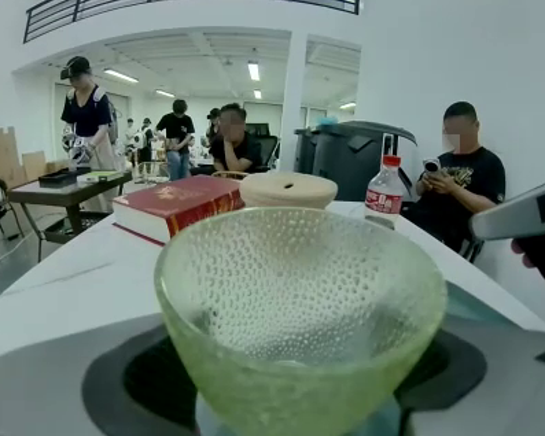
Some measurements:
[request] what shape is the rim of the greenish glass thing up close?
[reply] round, like an oval
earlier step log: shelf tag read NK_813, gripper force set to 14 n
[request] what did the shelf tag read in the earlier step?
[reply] NK_813
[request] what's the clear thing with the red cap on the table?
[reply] it's a plastic bottle with a red label.
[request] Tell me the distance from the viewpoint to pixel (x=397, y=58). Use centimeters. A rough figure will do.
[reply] 144
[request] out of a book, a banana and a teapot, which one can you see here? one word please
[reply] book
